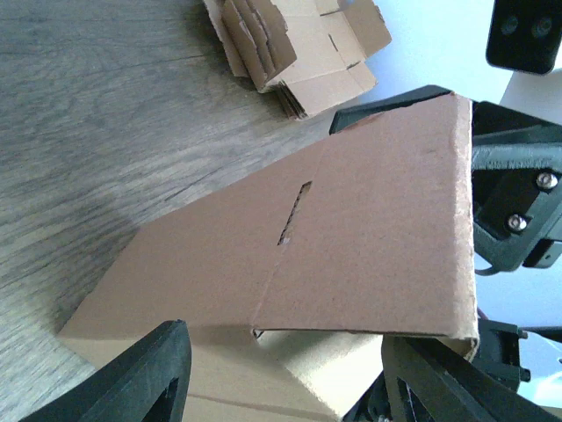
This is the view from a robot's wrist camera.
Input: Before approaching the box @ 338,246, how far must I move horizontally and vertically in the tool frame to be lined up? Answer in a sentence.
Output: To center the box @ 338,246 on the tool axis, the gripper moves 1.4 cm right and 2.3 cm up.
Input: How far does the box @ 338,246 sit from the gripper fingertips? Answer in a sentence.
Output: The straight-line distance between the gripper tips and the box @ 338,246 is 2.9 cm.
